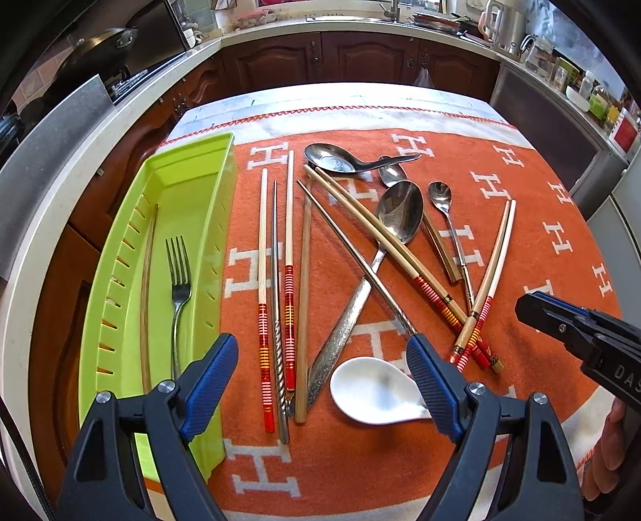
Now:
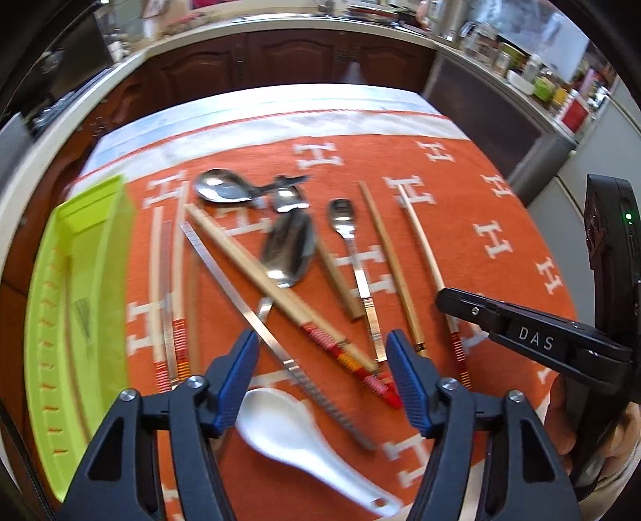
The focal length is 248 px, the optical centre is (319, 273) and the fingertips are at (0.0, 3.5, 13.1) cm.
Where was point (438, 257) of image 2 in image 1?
[516, 244]
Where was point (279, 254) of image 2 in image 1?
[389, 220]
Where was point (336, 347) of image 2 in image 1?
[442, 301]
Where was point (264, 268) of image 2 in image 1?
[382, 228]
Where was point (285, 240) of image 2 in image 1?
[399, 206]
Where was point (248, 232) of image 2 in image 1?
[359, 199]
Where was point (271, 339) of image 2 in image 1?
[383, 289]
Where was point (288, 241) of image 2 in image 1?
[402, 207]
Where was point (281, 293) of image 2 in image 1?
[398, 250]
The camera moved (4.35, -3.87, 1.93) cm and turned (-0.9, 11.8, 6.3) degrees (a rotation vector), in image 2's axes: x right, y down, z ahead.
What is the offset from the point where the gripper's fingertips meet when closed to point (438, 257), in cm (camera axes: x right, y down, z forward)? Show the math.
Same point in image 1: (516, 244)
Lens distortion: too large to triangulate
Estimated depth ~ 20.9 cm
Right of the camera ~ 11.0 cm
Down from the camera ~ -1.5 cm
Offset = (right, down, depth) - fingertips = (11.0, -1.5, 20.9) - (0.0, 3.5, 13.1) = (11.0, -5.0, 7.8) cm
Between the fingers? no
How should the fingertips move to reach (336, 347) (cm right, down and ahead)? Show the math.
Same point in image 1: (442, 301)
Lens distortion: small
With the camera's turn undone = (442, 301) rotated by (0.9, -11.8, -6.3) degrees = (385, 285)
Shift in y = 285 - 347 = -62 px
Pixels from centre = 285 - 273 = 12 px
Depth = (focal length * move down - pixels from centre * move ahead) / shift = (248 * (-3.87) - 12 * 1.93) / (-62) = (-959.76 - 23.16) / (-62) = -982.92 / (-62) = 15.9 cm
Right of the camera ~ 1.1 cm
Down from the camera ~ 4.9 cm
Offset = (right, down, depth) - fingertips = (1.1, 4.9, 15.9) - (0.0, 3.5, 13.1) = (1.1, 1.4, 2.8) cm
Between the fingers? no
